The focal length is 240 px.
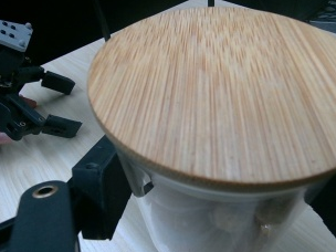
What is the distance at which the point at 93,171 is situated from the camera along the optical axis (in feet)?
0.23

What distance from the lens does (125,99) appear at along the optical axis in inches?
2.38

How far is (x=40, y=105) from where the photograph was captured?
369mm

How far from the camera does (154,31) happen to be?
0.272ft

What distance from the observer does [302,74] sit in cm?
6.4

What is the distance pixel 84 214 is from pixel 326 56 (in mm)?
87

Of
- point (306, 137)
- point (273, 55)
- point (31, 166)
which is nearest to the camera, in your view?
point (306, 137)

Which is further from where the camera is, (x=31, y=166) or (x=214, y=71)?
(x=31, y=166)

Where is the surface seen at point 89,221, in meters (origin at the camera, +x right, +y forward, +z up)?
(-0.023, 0.074, -0.029)

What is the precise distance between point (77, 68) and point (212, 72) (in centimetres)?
40.9

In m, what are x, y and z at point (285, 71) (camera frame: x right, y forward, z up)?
(0.034, 0.065, 0.016)

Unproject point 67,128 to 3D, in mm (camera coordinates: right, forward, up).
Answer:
(-119, 296, -3)

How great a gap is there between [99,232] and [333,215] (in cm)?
7.3

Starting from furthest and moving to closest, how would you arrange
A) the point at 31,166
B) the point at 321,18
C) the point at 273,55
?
the point at 321,18 → the point at 31,166 → the point at 273,55

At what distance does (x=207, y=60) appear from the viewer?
7.0cm

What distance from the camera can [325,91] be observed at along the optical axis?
59mm

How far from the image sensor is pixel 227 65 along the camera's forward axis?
0.07 meters

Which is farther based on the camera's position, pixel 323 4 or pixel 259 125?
pixel 323 4

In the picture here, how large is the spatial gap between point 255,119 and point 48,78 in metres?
0.36

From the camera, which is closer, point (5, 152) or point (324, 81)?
point (324, 81)

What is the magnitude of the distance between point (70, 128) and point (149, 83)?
26.0 cm

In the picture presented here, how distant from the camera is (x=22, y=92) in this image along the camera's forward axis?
395 mm
